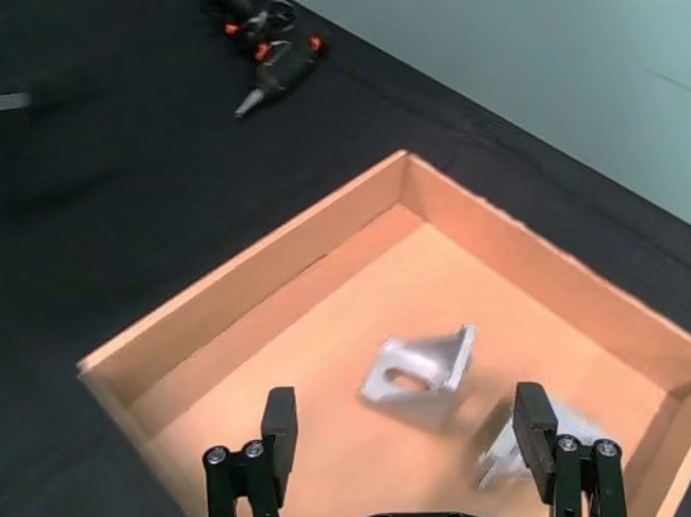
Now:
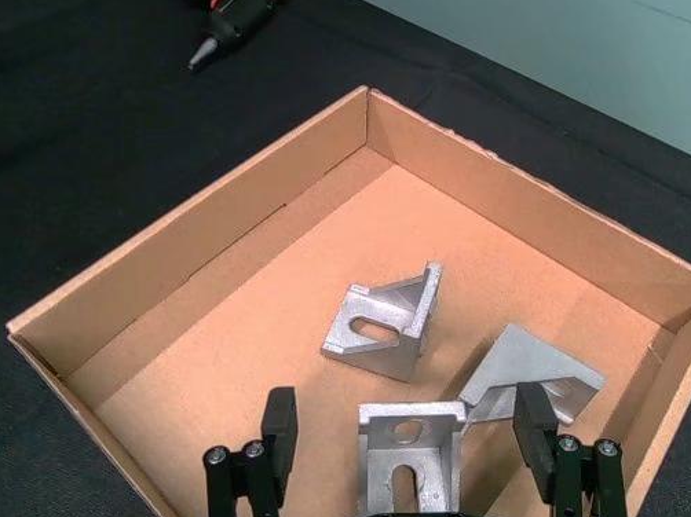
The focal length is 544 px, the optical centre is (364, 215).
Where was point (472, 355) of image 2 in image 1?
[495, 410]
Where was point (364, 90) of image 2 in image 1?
[402, 154]
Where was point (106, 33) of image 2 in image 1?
[159, 77]
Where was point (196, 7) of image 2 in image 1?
[241, 55]
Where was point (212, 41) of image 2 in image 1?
[258, 94]
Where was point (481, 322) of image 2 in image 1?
[503, 379]
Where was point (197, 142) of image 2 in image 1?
[243, 189]
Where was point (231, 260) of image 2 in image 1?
[275, 306]
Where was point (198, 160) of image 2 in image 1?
[244, 206]
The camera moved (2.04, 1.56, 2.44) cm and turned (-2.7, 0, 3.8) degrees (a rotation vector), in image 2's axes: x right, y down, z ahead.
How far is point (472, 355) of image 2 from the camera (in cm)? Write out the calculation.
Match in image 1: (495, 410)
Lens distortion: small
Without the rotation = (495, 410) rotated by (2.7, 0, -3.8) degrees = (505, 373)
Disparity in x = 505 - 472 = 33 px
Pixels from centre = 505 - 364 = 141 px
Depth = (focal length * move right - pixels from centre * move ahead) / disparity = (544 * 2.04 - 141 * 2.44) / 33 = (1109.76 - 344.04) / 33 = 765.72 / 33 = 23.2 cm
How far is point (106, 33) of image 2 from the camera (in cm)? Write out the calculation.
Match in image 1: (159, 77)
Lens distortion: small
Without the rotation = (159, 77) rotated by (2.7, 0, -3.8) degrees = (147, 64)
Disparity in x = 147 - 106 = 41 px
Pixels from centre = 147 - 364 = -217 px
Depth = (focal length * move right - pixels from centre * move ahead) / disparity = (544 * 2.04 - (-217) * 2.44) / 41 = (1109.76 - (-529.48)) / 41 = 1639.24 / 41 = 40.0 cm
